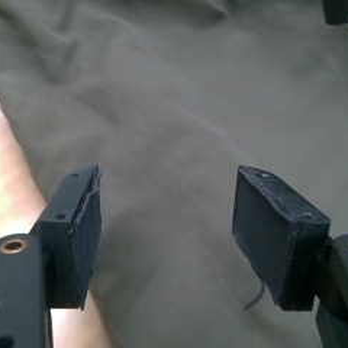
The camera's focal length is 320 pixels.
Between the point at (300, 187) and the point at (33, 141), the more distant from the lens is the point at (300, 187).
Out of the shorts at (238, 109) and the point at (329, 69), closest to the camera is the shorts at (238, 109).
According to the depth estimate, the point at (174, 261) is 13.3cm from the camera.
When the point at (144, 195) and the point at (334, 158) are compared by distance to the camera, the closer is the point at (144, 195).
